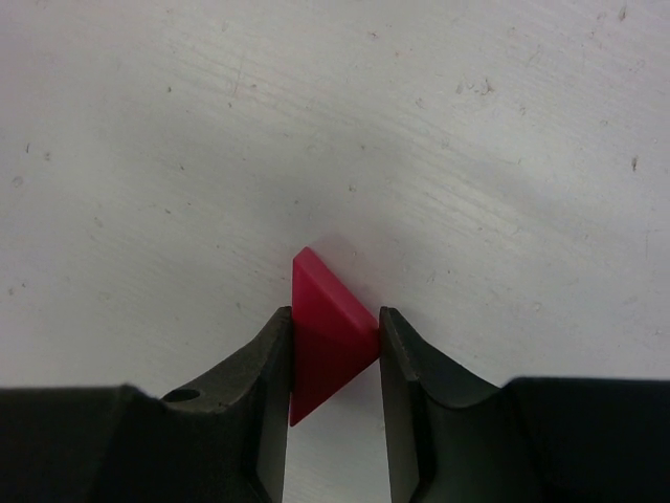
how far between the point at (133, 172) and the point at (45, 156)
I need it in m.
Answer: 0.032 metres
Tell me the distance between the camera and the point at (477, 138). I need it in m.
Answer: 0.136 metres
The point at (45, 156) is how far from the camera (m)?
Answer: 0.145 metres
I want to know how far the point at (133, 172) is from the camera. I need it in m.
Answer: 0.144 metres
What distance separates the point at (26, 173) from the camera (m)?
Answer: 0.146 metres
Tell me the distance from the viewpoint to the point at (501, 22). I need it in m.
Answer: 0.128 metres
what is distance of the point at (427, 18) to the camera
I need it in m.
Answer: 0.129 metres
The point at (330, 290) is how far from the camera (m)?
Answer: 0.135 metres
